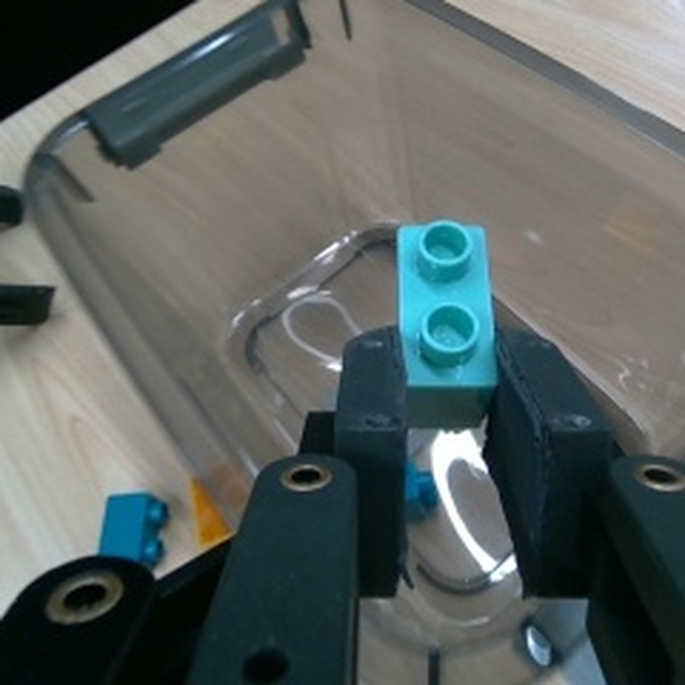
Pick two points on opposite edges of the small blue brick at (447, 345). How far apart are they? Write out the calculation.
Physical size ~ 3.9 cm
Edges: (441, 221), (452, 426)
Size in pixels = sqrt((452 - 441)**2 + (426 - 221)**2) = 205 px
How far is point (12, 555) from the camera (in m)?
0.28
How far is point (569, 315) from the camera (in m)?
0.30
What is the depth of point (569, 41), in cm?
40.9
